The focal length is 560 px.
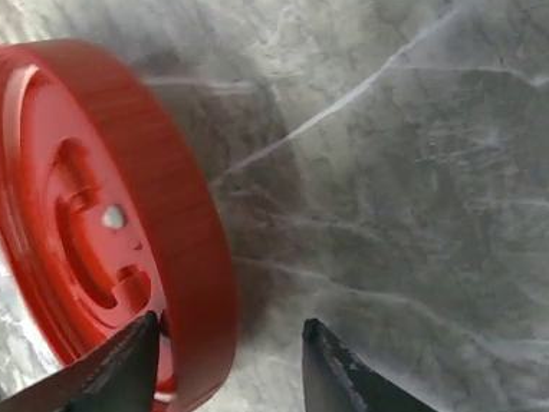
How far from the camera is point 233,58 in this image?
0.154 meters

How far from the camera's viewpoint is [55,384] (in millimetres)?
93

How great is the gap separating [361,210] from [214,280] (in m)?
0.041

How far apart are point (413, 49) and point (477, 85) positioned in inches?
0.64

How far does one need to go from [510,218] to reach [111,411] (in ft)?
0.294

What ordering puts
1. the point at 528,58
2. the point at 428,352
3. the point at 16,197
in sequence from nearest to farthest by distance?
the point at 528,58, the point at 428,352, the point at 16,197

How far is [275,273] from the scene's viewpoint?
0.522 ft

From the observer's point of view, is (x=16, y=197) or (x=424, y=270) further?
(x=16, y=197)

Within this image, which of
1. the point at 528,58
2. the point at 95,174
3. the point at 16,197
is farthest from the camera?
the point at 16,197

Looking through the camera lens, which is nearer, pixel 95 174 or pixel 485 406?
pixel 485 406

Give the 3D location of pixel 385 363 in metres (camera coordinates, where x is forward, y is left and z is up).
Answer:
(0.144, -0.029, -0.041)

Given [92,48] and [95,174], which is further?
[95,174]

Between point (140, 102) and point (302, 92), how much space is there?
1.60 inches

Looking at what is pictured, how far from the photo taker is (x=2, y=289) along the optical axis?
248 mm

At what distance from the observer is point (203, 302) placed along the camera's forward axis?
0.125 metres

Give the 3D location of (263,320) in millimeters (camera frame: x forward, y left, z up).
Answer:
(165, 3, -34)

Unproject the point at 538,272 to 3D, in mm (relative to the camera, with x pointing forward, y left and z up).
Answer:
(120, -56, -14)

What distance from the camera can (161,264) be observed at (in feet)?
0.387

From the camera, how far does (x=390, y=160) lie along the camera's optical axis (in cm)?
13.4

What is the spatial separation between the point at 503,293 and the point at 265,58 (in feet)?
0.268

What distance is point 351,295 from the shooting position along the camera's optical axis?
0.480ft

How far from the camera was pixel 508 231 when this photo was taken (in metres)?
0.122

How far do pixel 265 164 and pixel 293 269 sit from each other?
0.097 ft
